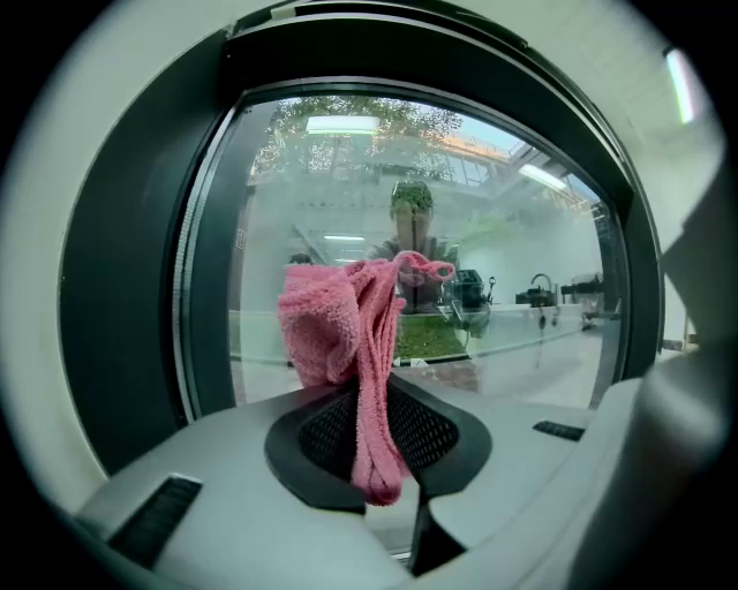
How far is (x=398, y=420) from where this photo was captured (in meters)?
0.083

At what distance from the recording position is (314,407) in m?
0.067

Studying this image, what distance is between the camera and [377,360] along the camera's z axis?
94 mm

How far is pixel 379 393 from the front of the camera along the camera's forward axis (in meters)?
0.089

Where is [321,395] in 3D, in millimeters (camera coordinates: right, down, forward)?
(-25, 52, 78)

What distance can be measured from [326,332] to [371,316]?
27 mm

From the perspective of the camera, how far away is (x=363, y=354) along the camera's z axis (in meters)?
0.094

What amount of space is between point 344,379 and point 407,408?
3.8cm

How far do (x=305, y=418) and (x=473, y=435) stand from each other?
0.207ft

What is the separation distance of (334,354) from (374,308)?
3.5 centimetres

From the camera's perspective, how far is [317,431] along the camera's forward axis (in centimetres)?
6.3

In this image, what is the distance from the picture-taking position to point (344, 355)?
0.090 metres

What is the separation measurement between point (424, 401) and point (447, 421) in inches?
0.60

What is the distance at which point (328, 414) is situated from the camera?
69mm

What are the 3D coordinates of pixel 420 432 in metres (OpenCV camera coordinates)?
(0.024, 0.067, 0.068)

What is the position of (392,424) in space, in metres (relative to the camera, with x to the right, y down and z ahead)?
(0.013, 0.078, 0.088)

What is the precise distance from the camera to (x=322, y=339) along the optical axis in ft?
0.303
